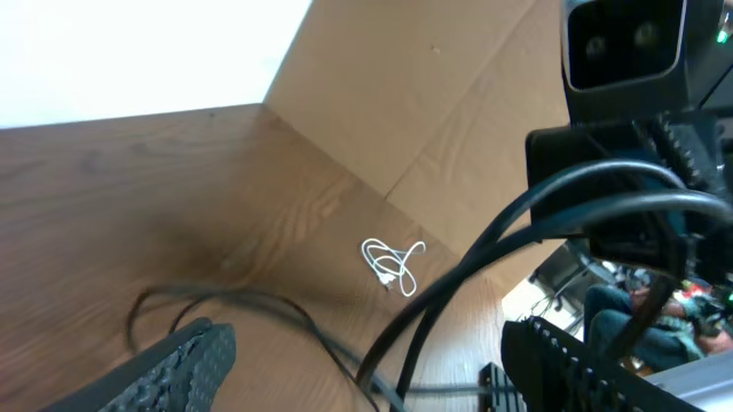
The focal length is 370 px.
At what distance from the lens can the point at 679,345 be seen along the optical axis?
1447 millimetres

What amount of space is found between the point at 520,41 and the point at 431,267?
0.514 m

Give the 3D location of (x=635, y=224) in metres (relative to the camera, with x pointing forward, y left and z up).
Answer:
(0.157, -0.114, -0.008)

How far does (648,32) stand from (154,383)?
211mm

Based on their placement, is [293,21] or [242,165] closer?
[242,165]

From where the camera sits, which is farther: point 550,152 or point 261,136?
point 261,136

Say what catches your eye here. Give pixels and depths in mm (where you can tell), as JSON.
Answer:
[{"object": "white cable", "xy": [389, 266]}, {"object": "cardboard sheet", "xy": [458, 103], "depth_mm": 849}]

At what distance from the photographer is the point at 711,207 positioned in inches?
4.47

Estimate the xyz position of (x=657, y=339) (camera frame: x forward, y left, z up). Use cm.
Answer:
(148.7, -116.8, -54.0)

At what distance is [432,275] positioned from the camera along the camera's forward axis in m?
0.794

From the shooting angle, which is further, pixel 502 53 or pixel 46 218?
pixel 502 53

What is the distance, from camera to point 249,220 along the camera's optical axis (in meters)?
0.590

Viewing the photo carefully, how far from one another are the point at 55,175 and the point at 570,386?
0.563 meters

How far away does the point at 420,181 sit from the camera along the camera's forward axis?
0.930 meters

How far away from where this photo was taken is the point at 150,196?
0.507 m

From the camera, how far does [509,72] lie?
799 millimetres

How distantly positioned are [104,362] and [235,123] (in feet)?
1.943

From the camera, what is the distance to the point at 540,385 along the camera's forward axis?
0.276ft
